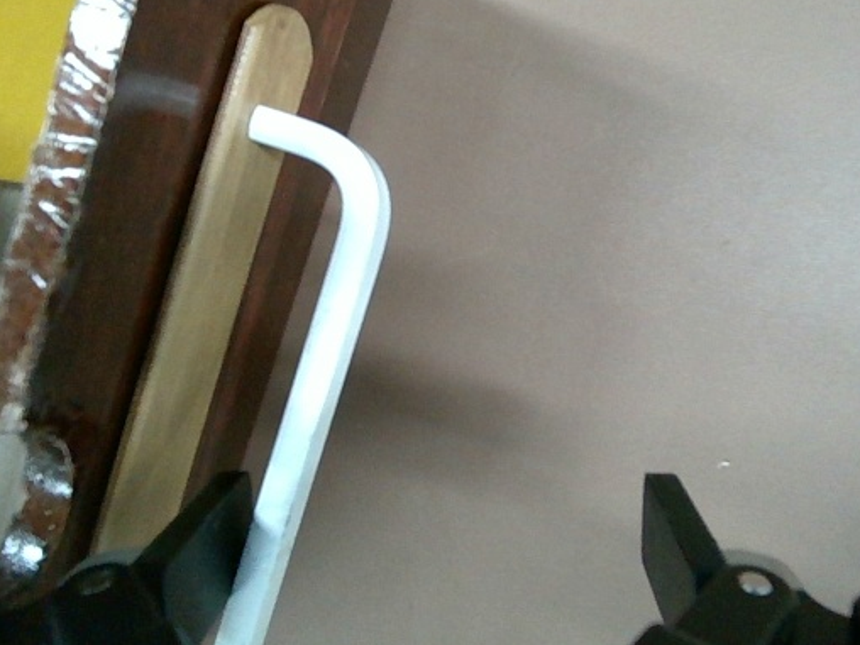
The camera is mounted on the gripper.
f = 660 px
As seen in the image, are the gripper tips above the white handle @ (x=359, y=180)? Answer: Nope.
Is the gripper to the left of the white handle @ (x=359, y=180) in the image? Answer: Nope.
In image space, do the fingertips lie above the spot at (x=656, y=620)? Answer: Yep.
